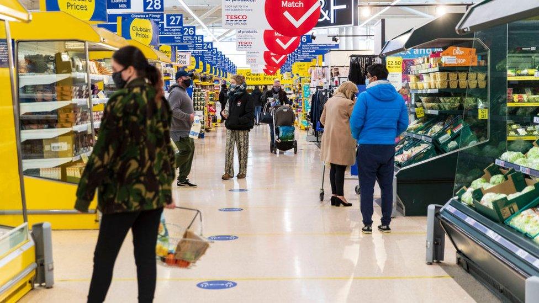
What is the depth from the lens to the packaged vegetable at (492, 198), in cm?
450.0
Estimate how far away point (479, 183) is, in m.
4.910
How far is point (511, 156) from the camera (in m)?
4.727
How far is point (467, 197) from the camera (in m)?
4.859
